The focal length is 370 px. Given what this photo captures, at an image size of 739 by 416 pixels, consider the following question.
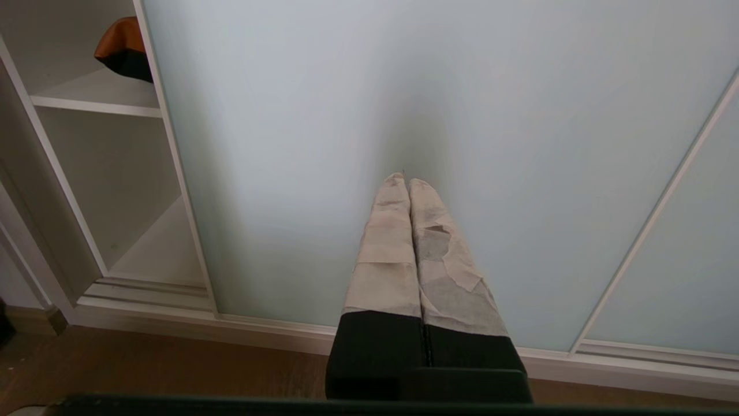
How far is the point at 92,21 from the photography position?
2.643 feet

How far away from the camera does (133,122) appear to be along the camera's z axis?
96.3 cm

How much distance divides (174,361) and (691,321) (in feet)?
3.796

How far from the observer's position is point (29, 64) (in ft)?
2.263

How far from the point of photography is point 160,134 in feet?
3.562

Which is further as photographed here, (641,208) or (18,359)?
(18,359)

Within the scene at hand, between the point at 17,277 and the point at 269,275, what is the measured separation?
0.576 metres

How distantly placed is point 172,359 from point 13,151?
0.545 metres

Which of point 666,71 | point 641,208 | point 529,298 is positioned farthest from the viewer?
point 529,298

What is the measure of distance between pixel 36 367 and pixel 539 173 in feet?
3.809

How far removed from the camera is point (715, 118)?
536 mm

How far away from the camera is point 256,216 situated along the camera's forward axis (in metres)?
0.710

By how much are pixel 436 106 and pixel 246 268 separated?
0.516 m

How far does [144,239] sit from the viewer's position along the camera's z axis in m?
1.074

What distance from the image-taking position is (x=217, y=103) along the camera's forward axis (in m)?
0.588

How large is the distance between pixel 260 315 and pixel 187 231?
0.400 meters

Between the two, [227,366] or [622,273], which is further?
[227,366]

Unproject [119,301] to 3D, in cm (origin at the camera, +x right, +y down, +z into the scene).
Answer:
(-63.6, 22.6, 92.1)

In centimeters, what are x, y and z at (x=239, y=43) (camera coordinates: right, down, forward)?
(-19.3, -24.0, 53.2)

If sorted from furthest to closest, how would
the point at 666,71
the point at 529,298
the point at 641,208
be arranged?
1. the point at 529,298
2. the point at 641,208
3. the point at 666,71

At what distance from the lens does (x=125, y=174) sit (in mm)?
979

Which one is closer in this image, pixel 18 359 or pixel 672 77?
pixel 672 77

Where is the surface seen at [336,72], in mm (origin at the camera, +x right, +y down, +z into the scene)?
(-55, -202, 545)
